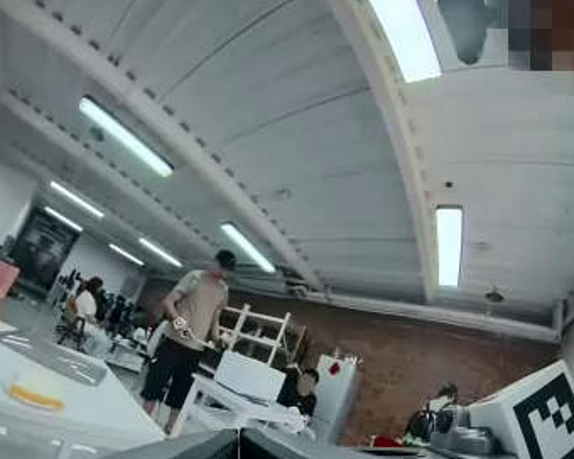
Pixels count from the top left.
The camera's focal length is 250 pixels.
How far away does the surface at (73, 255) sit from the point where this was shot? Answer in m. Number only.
4.56
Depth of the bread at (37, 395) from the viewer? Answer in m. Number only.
0.27
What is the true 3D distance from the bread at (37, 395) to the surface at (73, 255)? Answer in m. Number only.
6.06
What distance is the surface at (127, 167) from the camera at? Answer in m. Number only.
3.62
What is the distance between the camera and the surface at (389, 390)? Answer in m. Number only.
3.09
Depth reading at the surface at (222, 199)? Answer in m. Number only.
3.66
